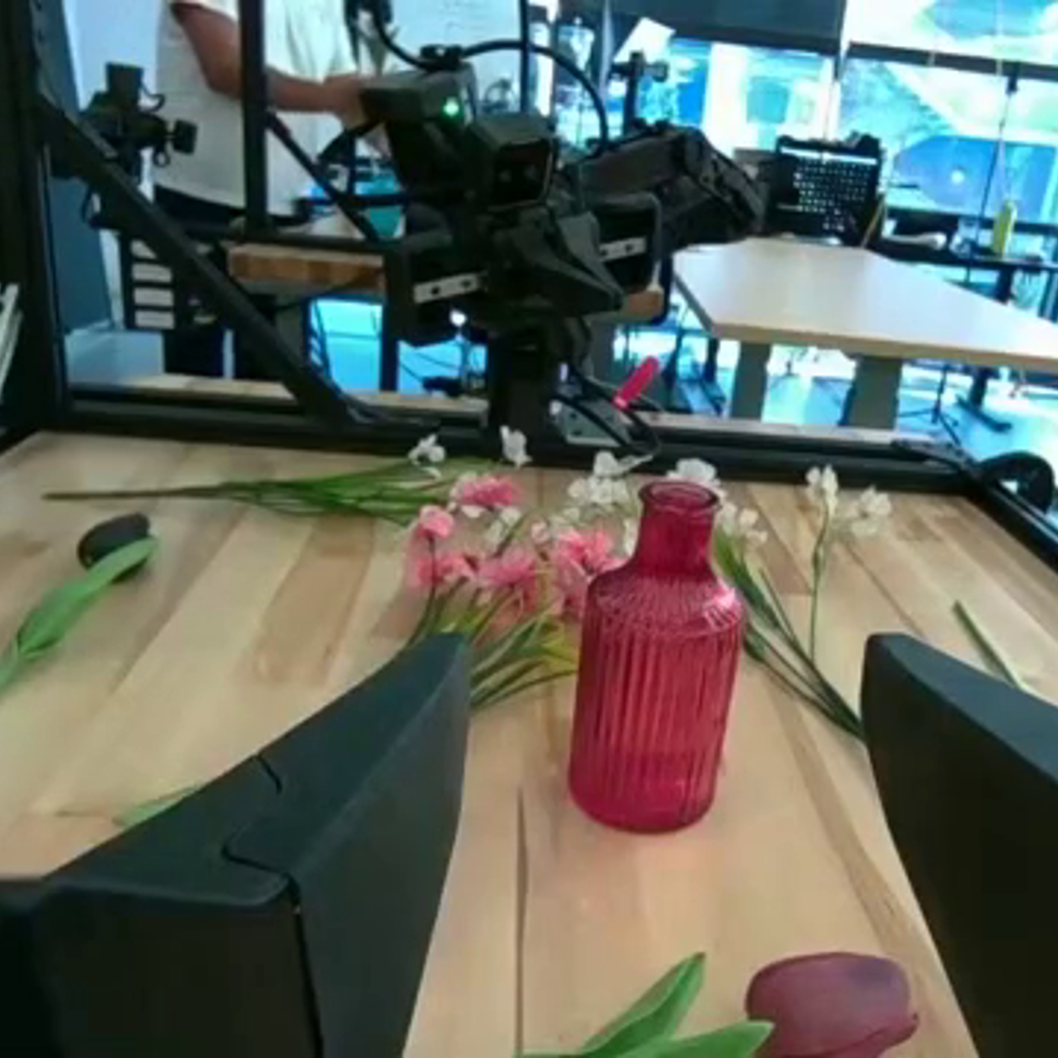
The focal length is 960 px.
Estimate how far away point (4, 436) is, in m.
0.674
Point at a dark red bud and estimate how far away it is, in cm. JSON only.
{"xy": [833, 1003], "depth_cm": 26.0}
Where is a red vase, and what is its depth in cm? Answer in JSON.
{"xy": [656, 653], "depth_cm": 33.5}
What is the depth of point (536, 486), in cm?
70.4
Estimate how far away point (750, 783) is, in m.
0.392
